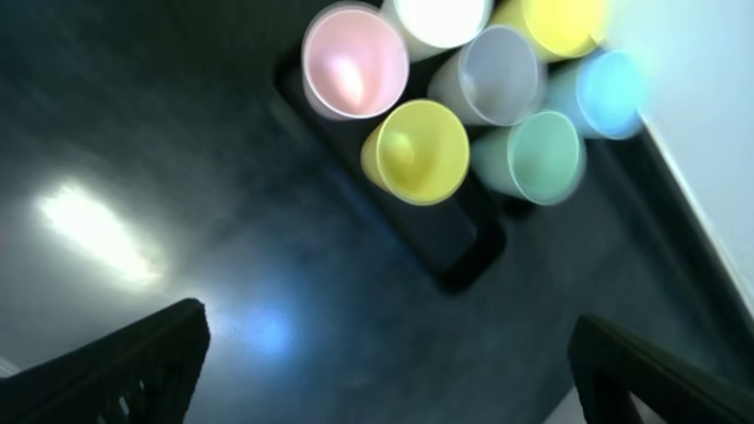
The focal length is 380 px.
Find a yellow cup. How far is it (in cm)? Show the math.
Position in the image: (415, 151)
Edges: (392, 193), (448, 110)
Apparent size = √((448 − 392)² + (193 − 110)²) = 100 px
Physical size ≈ 8.2 cm
Depth = focal length × physical size ÷ apparent size = 380 × 8.2 ÷ 100 = 31.2 cm
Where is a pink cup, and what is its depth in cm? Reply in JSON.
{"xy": [355, 60], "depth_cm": 32.0}
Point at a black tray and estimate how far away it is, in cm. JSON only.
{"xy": [451, 231], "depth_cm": 40.2}
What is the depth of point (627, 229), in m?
0.475
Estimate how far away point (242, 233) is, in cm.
33.7
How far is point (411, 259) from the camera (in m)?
0.390
